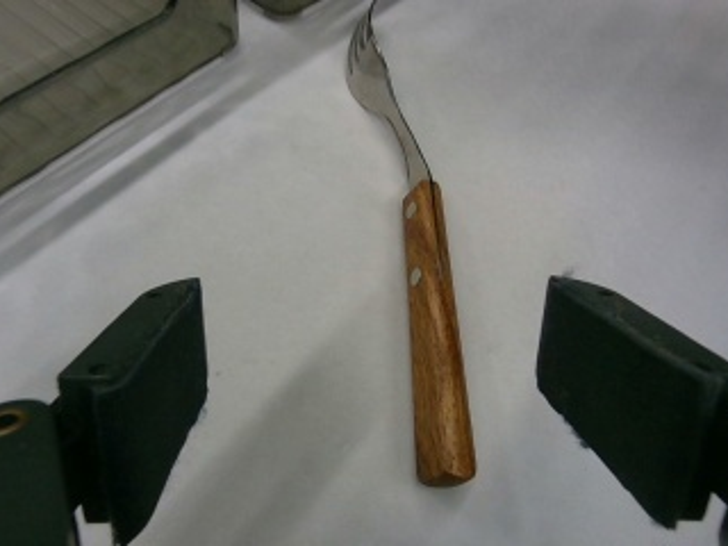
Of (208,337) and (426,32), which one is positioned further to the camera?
(426,32)

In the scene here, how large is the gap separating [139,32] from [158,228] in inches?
2.61

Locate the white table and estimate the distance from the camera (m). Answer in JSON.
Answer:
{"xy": [649, 146], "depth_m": 0.222}

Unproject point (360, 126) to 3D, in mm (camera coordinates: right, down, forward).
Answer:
(-2, -60, 201)

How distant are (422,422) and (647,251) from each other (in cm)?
11.7

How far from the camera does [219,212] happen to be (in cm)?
17.0

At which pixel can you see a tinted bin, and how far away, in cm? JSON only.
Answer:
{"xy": [23, 103], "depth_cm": 14.2}

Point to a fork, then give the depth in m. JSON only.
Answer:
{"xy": [428, 283], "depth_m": 0.153}

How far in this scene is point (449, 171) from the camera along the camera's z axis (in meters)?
0.196

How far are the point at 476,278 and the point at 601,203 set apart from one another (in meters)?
0.068

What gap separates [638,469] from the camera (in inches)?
3.03

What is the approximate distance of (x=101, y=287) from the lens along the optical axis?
0.149m

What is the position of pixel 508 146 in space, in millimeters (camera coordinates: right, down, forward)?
(60, -52, 208)

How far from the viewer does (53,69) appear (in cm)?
14.3

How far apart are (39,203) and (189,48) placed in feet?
0.264

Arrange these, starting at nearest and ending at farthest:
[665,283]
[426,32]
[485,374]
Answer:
1. [485,374]
2. [665,283]
3. [426,32]

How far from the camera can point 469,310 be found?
16.7cm

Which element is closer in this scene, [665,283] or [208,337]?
[208,337]

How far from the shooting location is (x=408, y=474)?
0.453ft

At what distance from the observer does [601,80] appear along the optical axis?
0.790 feet
